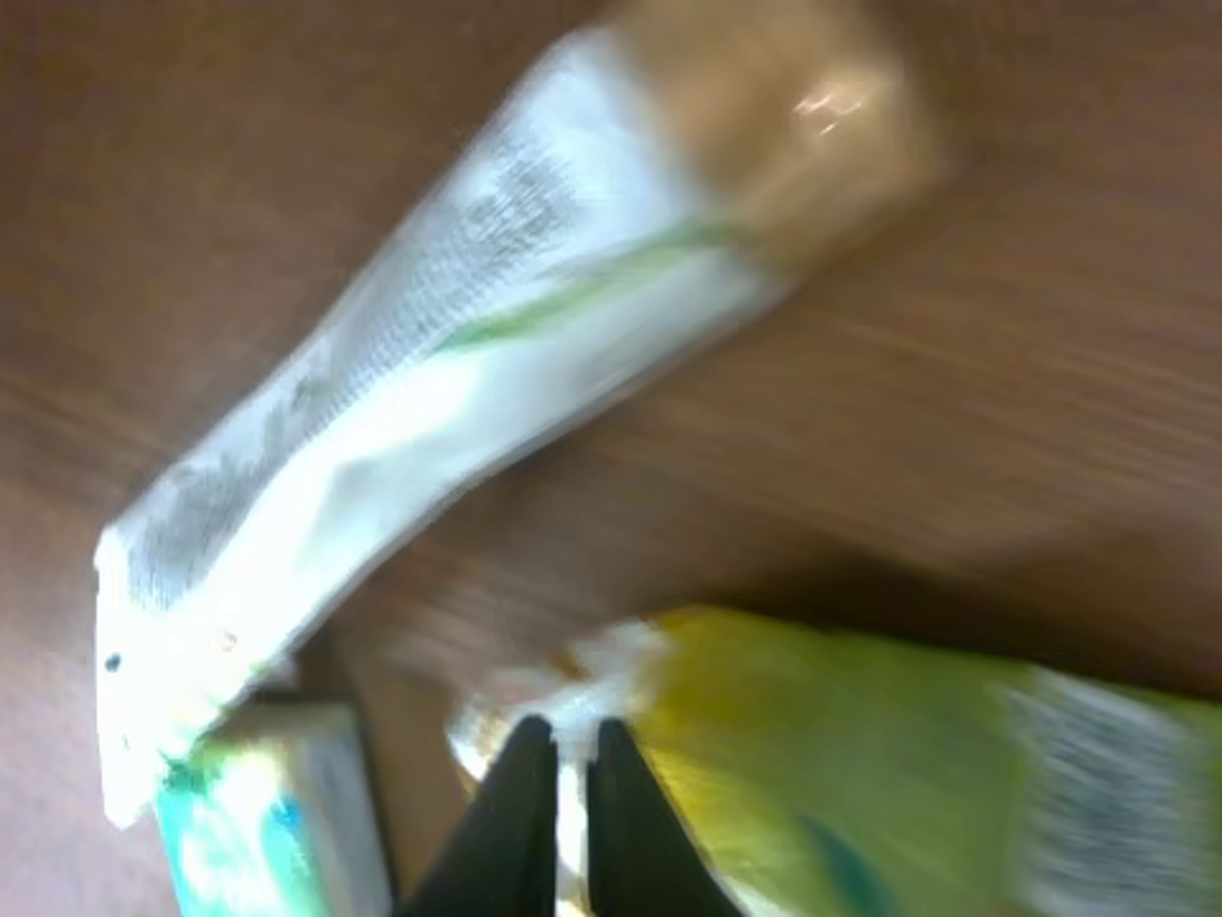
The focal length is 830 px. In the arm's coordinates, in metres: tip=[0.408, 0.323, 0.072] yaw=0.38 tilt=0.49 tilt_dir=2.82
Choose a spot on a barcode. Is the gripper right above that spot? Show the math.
Barcode: pixel (1116, 862)
Going straight down, the gripper lands at: (692, 614)
Gap right in the image ≈ 0.067 m
Gap up in the image ≈ -0.028 m
Image right, in the arm's axes = (cos(yaw), sin(yaw)) = (cos(0.38), sin(0.38)) = (0.929, 0.371)
Image up, in the arm's axes = (-sin(yaw), cos(yaw)) = (-0.371, 0.929)
Move = gap right × image right + gap up × image up = 0.067 × (0.929, 0.371) + (-0.028) × (-0.371, 0.929) = (0.073, -0.001) m
Goal = tip + move = (0.408, 0.323) + (0.073, -0.001) = (0.481, 0.322) m
Length of the move = √(0.073² + (-0.001)²) = 0.073 m
Lined up (within 0.02 m)? 0.073 ≥ 0.02, so no
